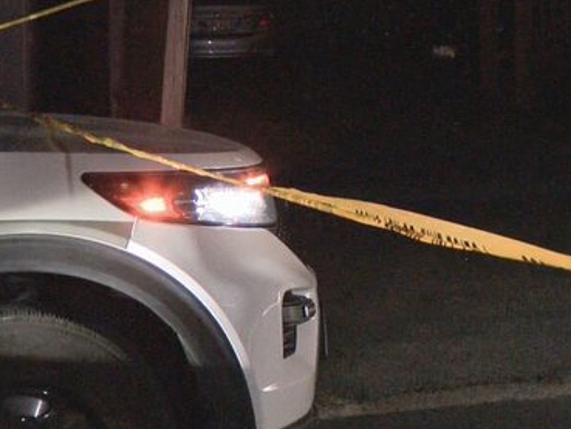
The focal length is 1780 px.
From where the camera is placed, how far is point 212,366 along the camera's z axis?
4.71 m

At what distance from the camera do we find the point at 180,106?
36.6 feet

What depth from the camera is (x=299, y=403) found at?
4894 millimetres

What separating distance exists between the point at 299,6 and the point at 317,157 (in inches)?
702

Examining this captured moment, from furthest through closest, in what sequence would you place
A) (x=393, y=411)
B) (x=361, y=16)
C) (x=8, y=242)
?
(x=361, y=16), (x=393, y=411), (x=8, y=242)

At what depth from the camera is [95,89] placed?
1437cm

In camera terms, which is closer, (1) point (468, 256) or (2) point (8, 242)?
(2) point (8, 242)

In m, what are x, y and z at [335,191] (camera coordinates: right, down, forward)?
(0.34, -0.16, 12.20)

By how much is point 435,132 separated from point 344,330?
8.13 m

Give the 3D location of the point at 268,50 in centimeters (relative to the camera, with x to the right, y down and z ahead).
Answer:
(-24, -228, 2483)

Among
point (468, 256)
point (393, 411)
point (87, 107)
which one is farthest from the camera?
point (87, 107)

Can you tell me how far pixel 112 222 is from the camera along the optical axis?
4.67 metres

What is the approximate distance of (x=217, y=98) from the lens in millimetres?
20149

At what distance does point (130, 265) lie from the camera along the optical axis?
465cm

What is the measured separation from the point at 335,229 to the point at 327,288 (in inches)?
65.1

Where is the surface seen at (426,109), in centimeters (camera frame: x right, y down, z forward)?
(148, -111, 1873)

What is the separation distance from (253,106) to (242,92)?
197cm

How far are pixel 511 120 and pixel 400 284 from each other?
8.37 meters

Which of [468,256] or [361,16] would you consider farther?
[361,16]

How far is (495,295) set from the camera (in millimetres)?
8903

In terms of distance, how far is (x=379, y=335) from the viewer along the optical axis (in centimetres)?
817

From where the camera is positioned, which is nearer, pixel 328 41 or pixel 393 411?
pixel 393 411

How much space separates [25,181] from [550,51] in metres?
14.8
